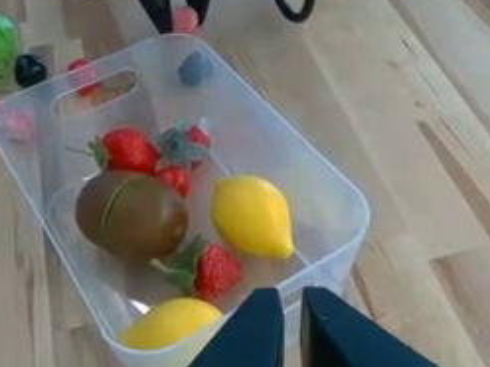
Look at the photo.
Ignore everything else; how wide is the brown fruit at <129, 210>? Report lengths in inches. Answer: 2.5 inches.
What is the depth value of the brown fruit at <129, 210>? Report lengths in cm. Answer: 35.5 centimetres.
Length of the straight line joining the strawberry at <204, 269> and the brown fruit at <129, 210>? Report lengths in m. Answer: 0.055 metres.
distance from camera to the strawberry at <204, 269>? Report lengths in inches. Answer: 13.3 inches.
